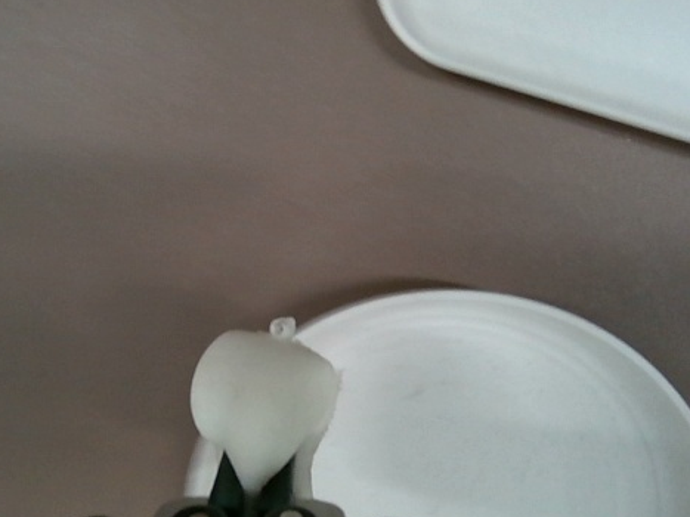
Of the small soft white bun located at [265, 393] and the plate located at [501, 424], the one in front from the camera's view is the small soft white bun.
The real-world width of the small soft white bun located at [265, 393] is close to 4 cm.
